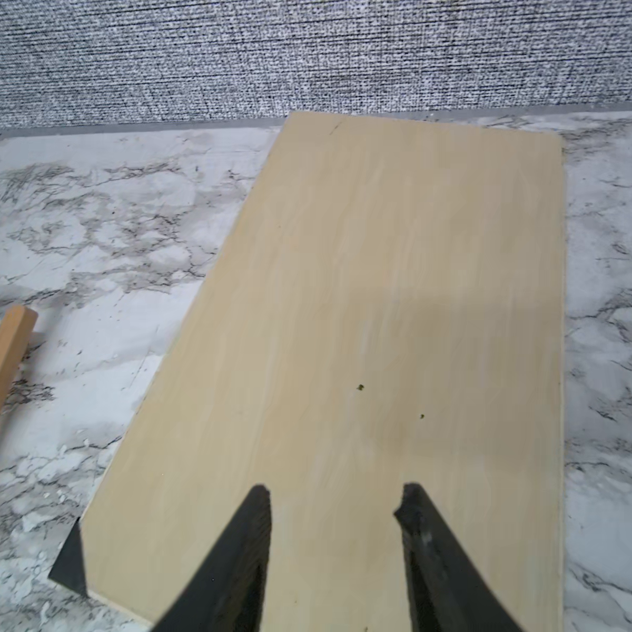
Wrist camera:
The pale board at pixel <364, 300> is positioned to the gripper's right.
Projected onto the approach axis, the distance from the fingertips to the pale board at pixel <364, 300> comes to 21 cm.
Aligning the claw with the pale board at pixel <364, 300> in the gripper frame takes 2 cm right and 4 cm down.
